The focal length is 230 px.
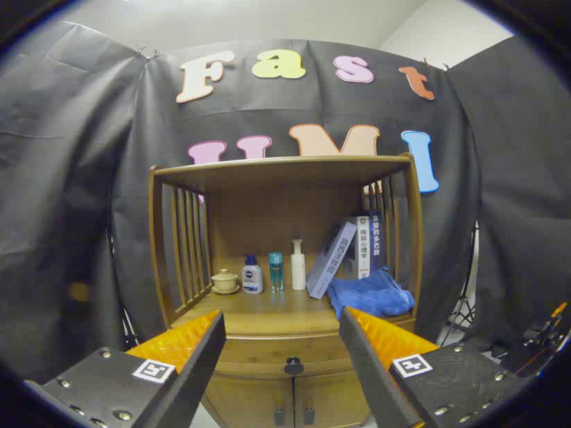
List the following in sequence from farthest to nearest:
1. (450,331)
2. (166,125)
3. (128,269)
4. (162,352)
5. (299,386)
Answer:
1. (450,331)
2. (166,125)
3. (128,269)
4. (299,386)
5. (162,352)

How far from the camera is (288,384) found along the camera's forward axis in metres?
0.37

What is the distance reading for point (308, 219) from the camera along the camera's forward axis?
0.74m

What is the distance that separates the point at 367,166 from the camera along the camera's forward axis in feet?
1.53

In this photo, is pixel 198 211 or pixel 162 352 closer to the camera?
pixel 162 352

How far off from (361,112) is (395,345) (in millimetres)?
965

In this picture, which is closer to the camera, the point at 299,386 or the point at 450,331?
the point at 299,386

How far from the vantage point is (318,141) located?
0.81 metres

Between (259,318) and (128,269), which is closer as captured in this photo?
(259,318)

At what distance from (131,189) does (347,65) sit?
1.13m

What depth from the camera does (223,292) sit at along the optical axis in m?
0.62

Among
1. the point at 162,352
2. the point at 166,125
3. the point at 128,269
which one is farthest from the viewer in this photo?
the point at 166,125

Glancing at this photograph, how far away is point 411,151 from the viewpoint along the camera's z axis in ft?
2.69

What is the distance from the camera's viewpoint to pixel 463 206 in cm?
80.6

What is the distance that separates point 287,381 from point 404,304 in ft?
1.05

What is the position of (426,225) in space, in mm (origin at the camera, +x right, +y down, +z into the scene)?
(580, 44, 808)

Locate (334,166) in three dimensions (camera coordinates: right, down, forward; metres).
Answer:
(0.103, -0.116, 0.459)

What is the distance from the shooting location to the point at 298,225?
74.4 centimetres

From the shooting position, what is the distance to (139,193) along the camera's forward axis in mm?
699

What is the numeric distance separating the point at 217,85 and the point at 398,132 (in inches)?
31.60

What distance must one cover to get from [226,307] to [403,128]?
3.323 ft

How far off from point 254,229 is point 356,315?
0.63 m

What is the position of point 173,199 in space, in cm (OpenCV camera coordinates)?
(-27.2, -4.4, 50.8)
